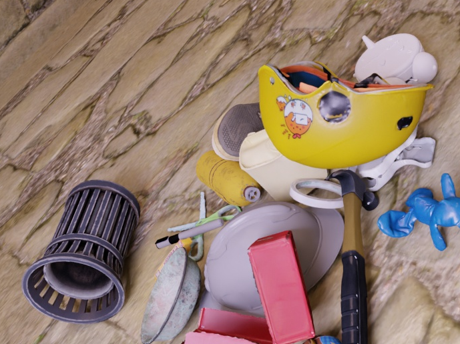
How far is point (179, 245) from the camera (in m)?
1.05
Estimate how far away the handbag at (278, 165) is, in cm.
99.6
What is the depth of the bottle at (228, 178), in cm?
109.4
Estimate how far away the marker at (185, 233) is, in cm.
107.8
